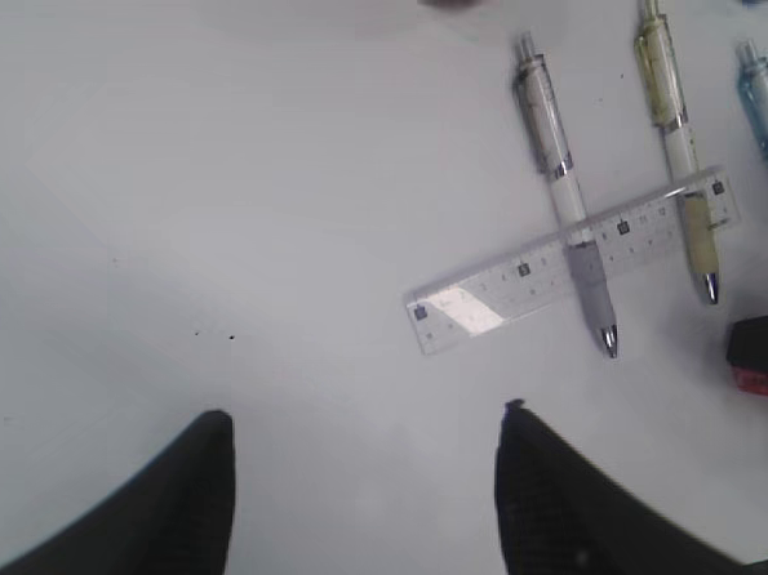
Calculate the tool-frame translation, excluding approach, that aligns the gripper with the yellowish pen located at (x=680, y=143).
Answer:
right by 0.146 m, up by 0.029 m
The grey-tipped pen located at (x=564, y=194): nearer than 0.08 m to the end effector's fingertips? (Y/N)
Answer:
N
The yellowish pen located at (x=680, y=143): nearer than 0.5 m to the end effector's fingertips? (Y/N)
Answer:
Y
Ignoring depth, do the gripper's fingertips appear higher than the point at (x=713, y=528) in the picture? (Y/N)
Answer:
Y
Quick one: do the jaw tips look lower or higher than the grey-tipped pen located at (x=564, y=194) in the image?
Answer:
lower
